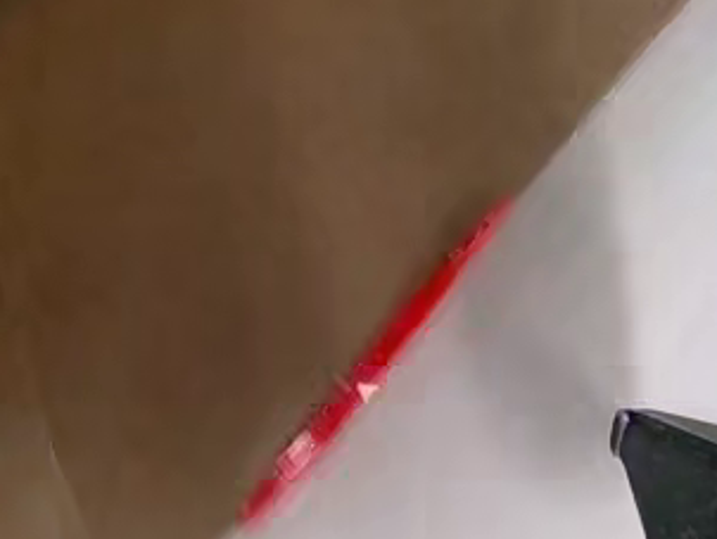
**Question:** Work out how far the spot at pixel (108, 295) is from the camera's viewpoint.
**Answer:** 10.1 centimetres

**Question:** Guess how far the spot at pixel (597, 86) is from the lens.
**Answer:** 10.6 centimetres

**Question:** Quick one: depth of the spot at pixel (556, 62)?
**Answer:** 10.7 centimetres

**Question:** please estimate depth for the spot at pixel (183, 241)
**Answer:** 10.1 centimetres

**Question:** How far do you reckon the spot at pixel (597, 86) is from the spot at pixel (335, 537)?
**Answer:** 5.7 centimetres

